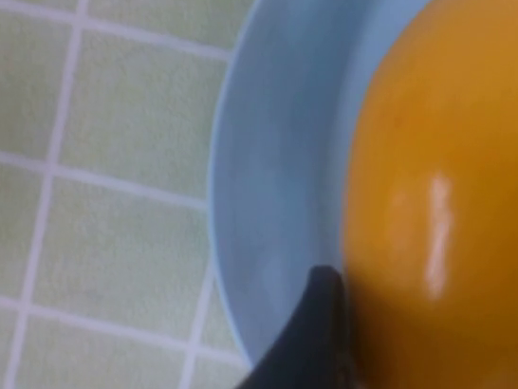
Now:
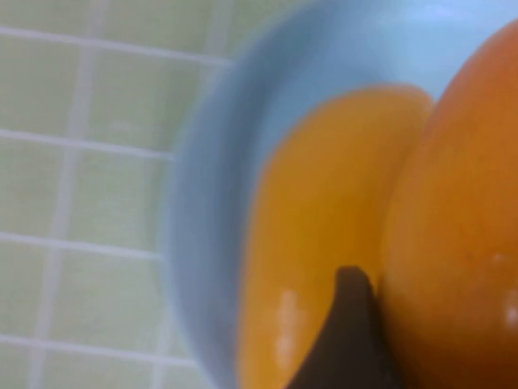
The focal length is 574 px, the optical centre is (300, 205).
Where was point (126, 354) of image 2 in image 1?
[146, 336]
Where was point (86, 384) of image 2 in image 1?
[88, 371]
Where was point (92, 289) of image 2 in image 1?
[106, 241]
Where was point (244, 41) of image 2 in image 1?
out of view
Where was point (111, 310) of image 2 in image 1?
[130, 273]
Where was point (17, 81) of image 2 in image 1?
out of view
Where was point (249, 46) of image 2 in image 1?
out of view
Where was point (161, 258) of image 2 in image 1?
[207, 208]
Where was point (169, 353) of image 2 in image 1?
[206, 341]
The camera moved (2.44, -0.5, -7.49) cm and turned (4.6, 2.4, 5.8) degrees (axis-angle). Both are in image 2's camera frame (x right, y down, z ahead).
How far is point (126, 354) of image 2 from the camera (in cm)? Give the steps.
In image 1: (146, 336)
Lens distortion: small
Corrected for the turn = (146, 336) rotated by (-4.6, -2.4, -5.8) degrees = (133, 404)
Shift in y = 404 - 354 = 50 px
Pixels from centre = 404 - 205 = 199 px
Depth = (focal length * move down - pixels from centre * move ahead) / shift = (574 * (-0.5) - 199 * (-7.49)) / 50 = (-287 - (-1490.51)) / 50 = 1203.51 / 50 = 24.1 cm
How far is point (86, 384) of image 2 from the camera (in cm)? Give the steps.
In image 1: (88, 371)
Lens distortion: small
Corrected for the turn = (88, 371) rotated by (-4.6, -2.4, -5.8) degrees = (75, 448)
Shift in y = 448 - 384 = 64 px
Pixels from centre = 448 - 205 = 243 px
Depth = (focal length * move down - pixels from centre * move ahead) / shift = (574 * (-0.5) - 243 * (-7.49)) / 64 = (-287 - (-1820.07)) / 64 = 1533.07 / 64 = 24.0 cm
